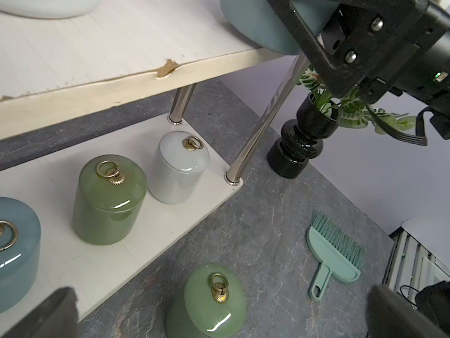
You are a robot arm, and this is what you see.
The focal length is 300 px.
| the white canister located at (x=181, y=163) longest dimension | 9.9 centimeters |
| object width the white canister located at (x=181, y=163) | 6.7 centimeters |
